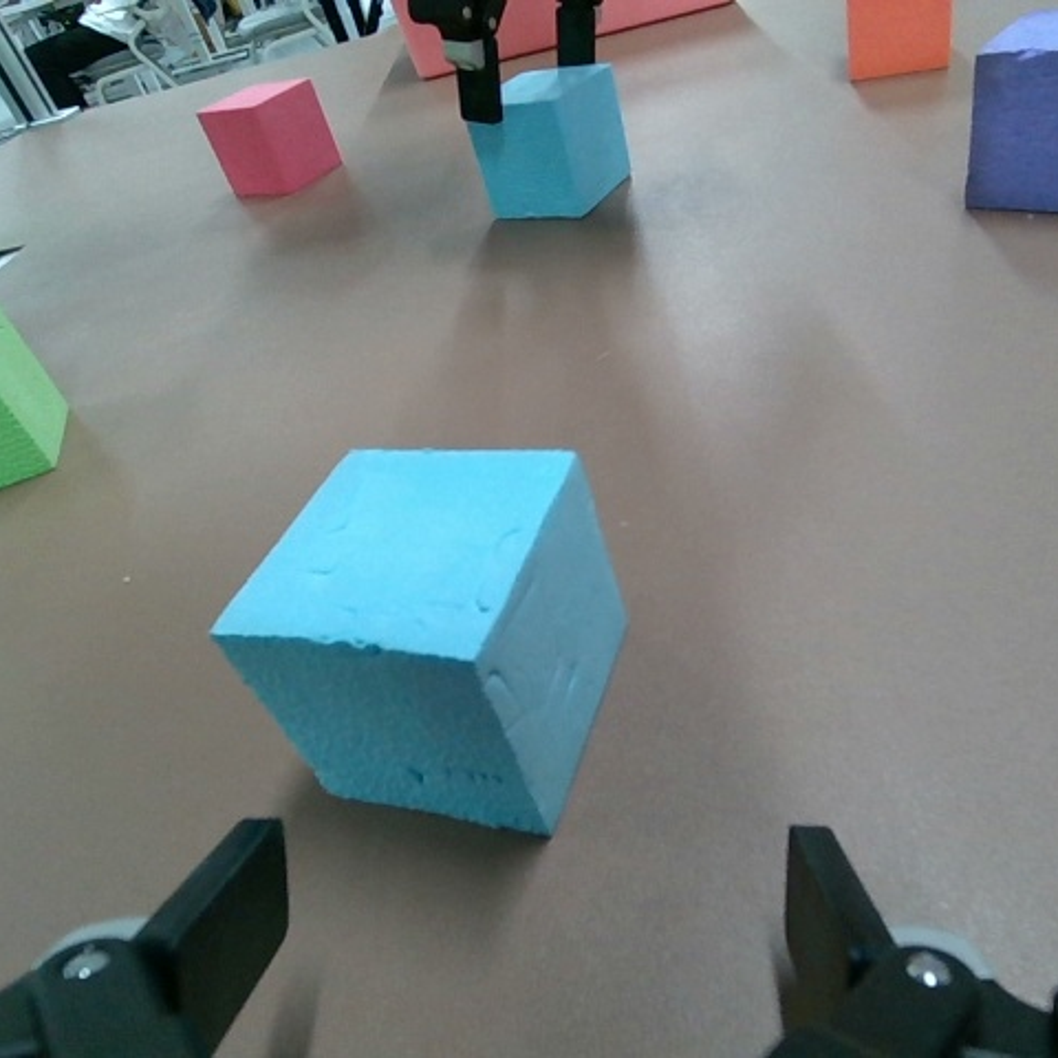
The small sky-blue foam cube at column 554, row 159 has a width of 0.082 metres.
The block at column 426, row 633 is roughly 0.085 metres across.
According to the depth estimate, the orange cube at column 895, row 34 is 0.512 metres from the camera.
